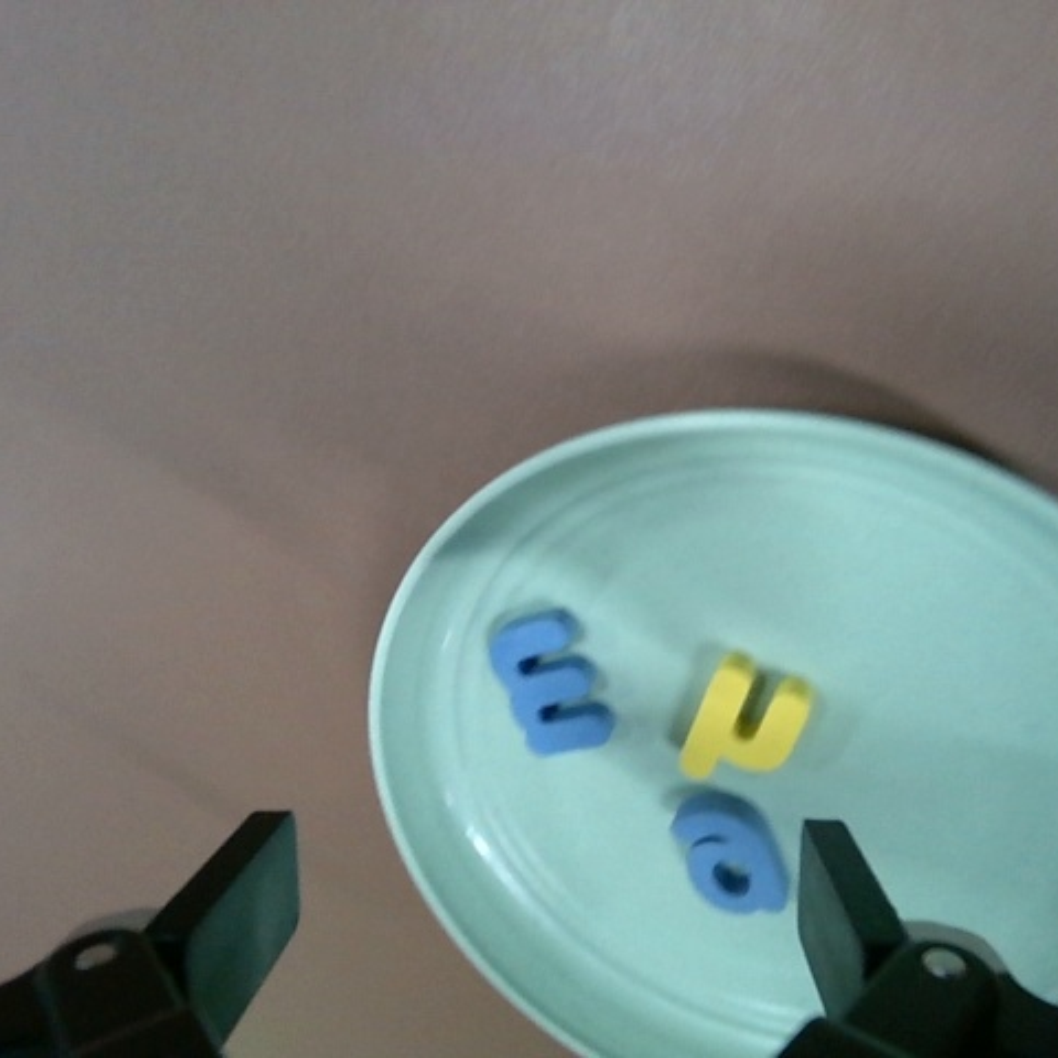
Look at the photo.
[request] When the yellow hooked letter at x=719, y=717 is pulled away from the blue E-like letter at x=549, y=682, which side of the yellow hooked letter at x=719, y=717 goes last, left or right?
(A) right
(B) left
[reply] (B)
[request] Scanning the photo from the right edge inward, does the blue E-like letter at x=549, y=682 show up earlier than the rounded blue letter at x=732, y=849?
(A) yes
(B) no
[reply] (B)
[request] If this photo were turned upside down, which would then appear lower in it: the rounded blue letter at x=732, y=849 or the blue E-like letter at x=549, y=682?
(A) the rounded blue letter
(B) the blue E-like letter
[reply] (B)
